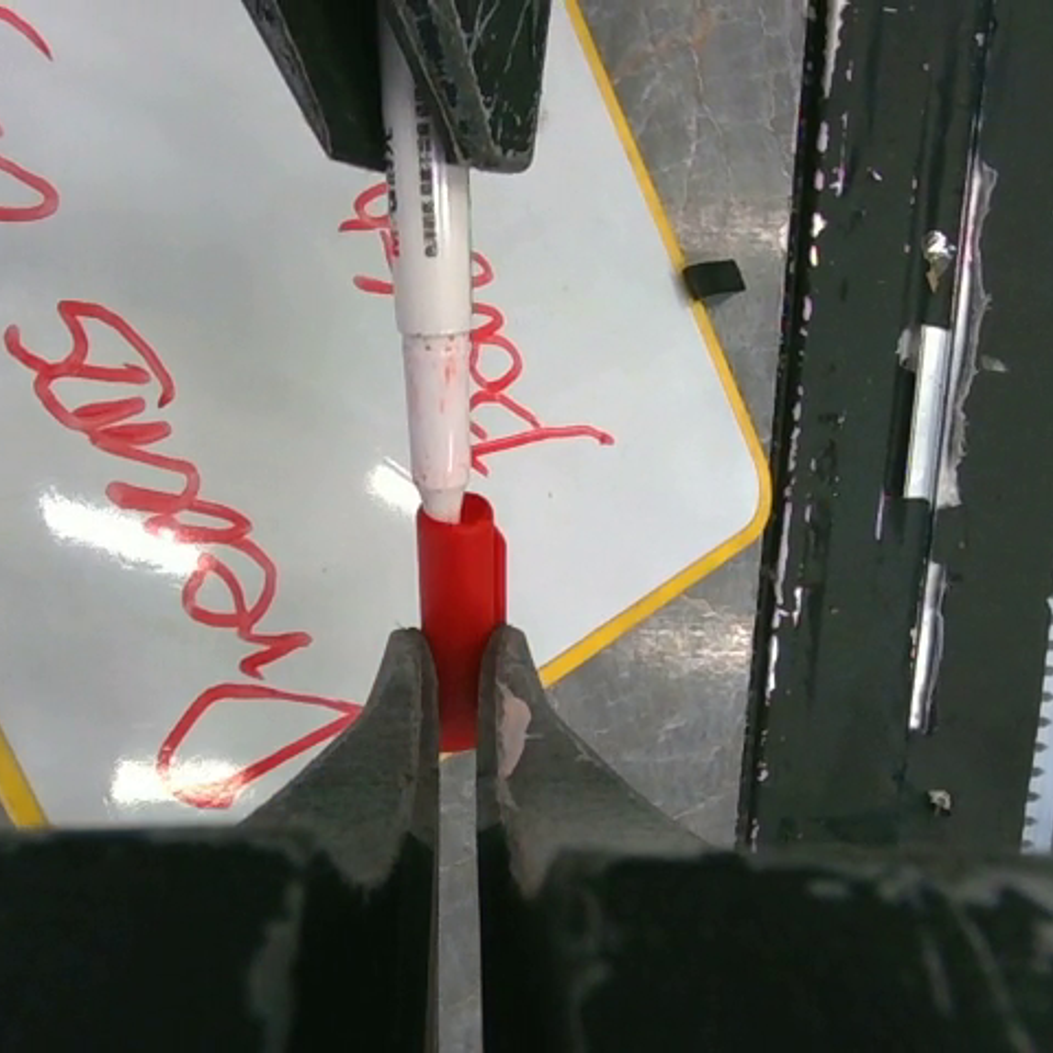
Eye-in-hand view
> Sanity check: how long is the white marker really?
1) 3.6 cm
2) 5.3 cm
2) 5.3 cm
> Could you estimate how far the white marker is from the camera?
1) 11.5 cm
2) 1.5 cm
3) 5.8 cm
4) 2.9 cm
1) 11.5 cm
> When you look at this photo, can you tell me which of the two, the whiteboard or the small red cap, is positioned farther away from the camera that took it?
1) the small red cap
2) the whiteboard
2) the whiteboard
